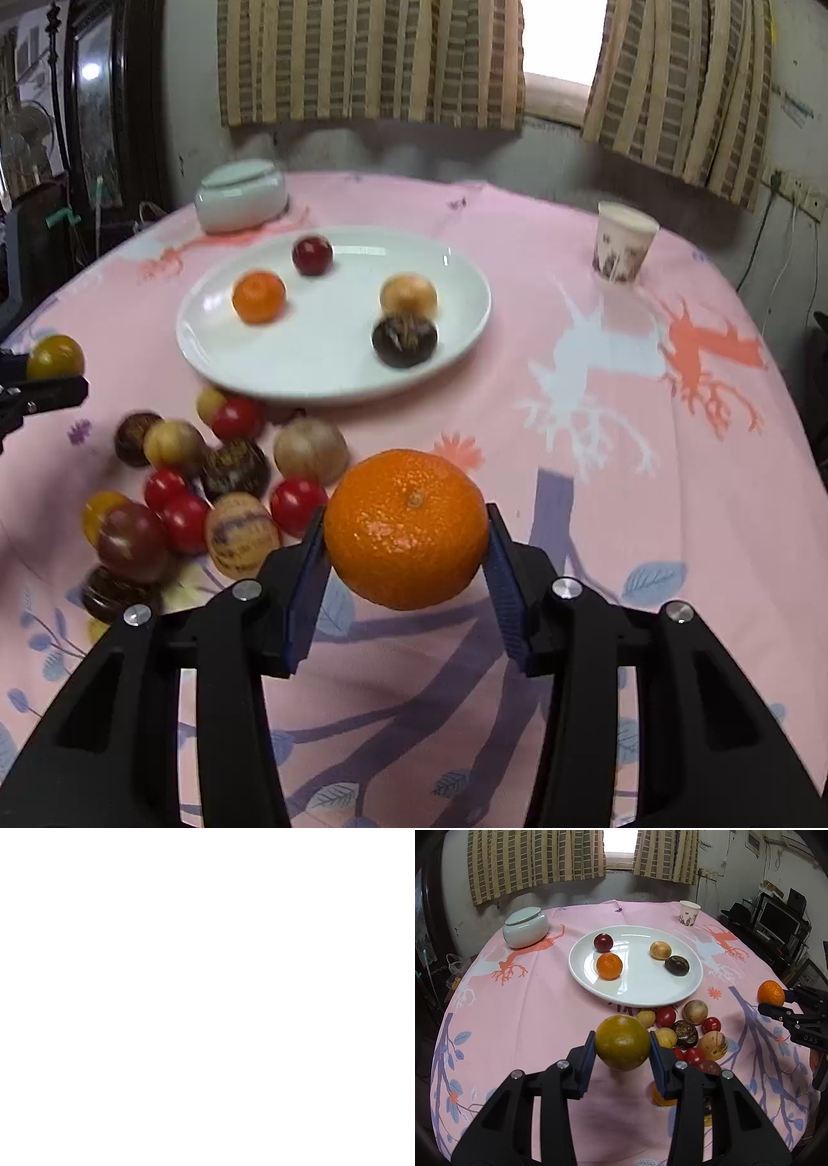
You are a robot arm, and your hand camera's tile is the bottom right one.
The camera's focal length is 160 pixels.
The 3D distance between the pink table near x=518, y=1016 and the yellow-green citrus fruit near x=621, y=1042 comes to 20.4 cm.
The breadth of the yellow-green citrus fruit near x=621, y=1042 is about 3.7 cm.
